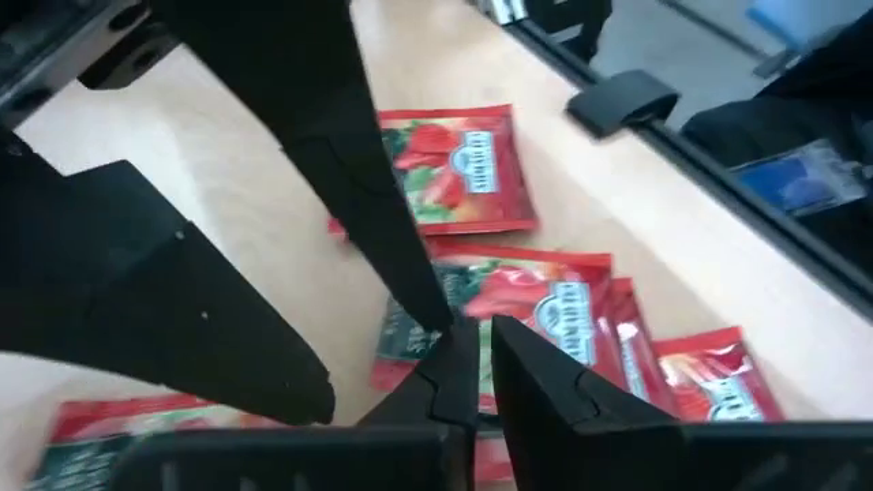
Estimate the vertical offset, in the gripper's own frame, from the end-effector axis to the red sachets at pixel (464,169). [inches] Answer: In the end effector's frame, the vertical correction needed to align with the red sachets at pixel (464,169) is 1.0 inches up.
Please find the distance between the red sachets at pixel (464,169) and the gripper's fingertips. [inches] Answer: The fingertips are 3.4 inches from the red sachets at pixel (464,169).
